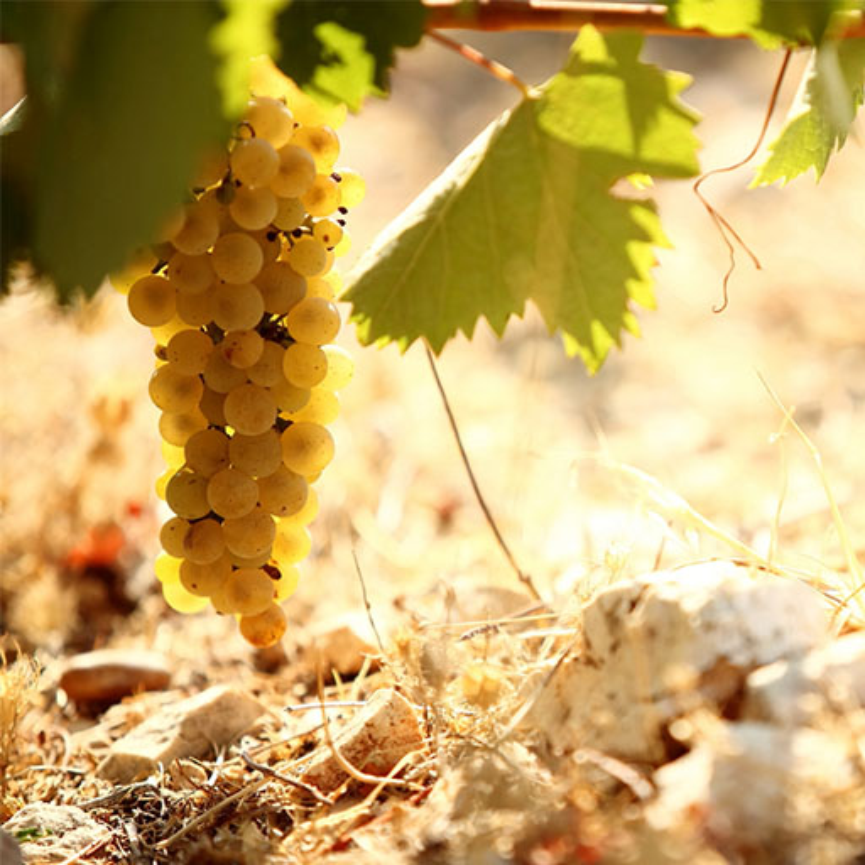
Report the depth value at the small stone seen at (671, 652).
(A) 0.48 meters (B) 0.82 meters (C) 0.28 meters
(A)
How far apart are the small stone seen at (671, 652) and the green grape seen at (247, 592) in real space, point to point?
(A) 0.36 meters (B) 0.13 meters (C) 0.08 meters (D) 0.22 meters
(B)
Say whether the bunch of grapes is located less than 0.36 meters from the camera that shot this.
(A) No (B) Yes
(A)
